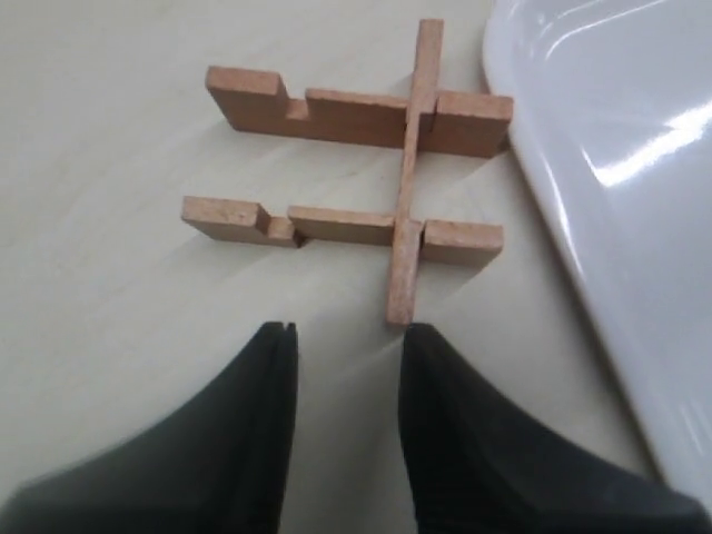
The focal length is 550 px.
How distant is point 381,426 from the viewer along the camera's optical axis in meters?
0.136

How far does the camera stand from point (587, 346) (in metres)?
0.136

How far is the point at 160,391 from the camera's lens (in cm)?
14.3

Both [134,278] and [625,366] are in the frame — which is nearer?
[625,366]

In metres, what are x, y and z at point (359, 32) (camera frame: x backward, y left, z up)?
(-0.162, -0.002, 0.062)

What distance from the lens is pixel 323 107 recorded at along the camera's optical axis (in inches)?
5.42

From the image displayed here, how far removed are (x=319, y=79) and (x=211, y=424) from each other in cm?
11.2

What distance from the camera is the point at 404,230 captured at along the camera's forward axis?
0.404 ft

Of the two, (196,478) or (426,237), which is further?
(426,237)

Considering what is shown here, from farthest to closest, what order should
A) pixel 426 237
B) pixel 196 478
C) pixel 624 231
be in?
1. pixel 624 231
2. pixel 426 237
3. pixel 196 478

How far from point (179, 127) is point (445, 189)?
78 millimetres

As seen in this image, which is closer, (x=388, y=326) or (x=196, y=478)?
(x=196, y=478)

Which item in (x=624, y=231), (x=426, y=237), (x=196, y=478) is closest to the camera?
(x=196, y=478)

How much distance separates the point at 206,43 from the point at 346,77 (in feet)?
0.145

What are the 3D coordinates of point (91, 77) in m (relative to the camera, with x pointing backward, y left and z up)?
(-0.166, 0.079, 0.049)

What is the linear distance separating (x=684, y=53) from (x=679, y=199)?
0.138 ft

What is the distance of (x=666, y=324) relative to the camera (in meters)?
0.135

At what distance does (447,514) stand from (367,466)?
61mm

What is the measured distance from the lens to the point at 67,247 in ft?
0.505

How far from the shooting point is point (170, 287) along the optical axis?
0.488 feet

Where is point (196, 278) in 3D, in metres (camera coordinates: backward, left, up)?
(-0.149, 0.043, -0.010)

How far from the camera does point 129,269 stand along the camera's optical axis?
0.151 meters
